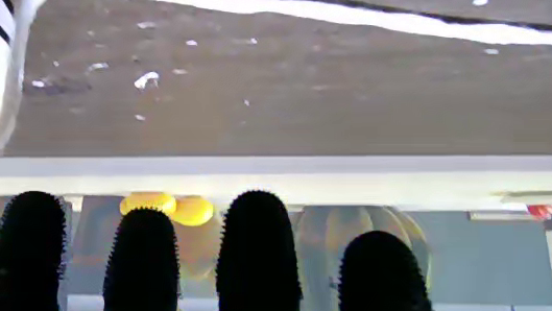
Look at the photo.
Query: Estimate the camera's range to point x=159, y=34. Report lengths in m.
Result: Point x=159, y=34 sits about 0.213 m away.
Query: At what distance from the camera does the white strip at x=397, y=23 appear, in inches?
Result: Maybe 8.6 in.
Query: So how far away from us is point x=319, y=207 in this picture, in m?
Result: Roughly 0.533 m.
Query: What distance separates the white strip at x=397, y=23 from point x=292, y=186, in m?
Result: About 0.318 m, straight-line.
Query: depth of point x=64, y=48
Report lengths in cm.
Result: 21.7 cm, roughly.
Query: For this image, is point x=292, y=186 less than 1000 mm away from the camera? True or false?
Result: true
